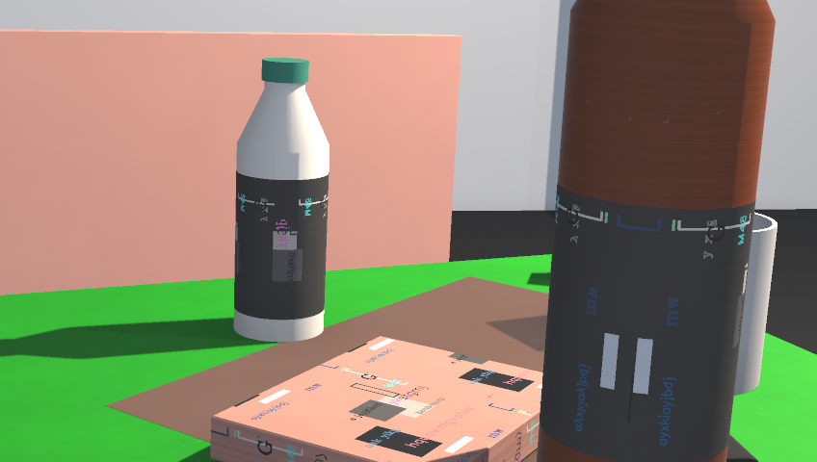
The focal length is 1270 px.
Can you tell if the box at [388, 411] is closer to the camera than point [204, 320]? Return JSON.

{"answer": true}

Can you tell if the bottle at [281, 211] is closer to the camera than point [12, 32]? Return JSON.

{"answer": true}

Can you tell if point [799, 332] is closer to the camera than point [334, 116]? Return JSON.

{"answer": false}

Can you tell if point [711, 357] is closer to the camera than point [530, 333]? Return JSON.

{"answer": true}

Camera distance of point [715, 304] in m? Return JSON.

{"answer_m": 0.545}

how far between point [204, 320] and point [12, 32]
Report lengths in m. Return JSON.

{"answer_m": 0.404}

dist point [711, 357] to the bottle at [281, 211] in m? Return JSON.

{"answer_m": 0.335}

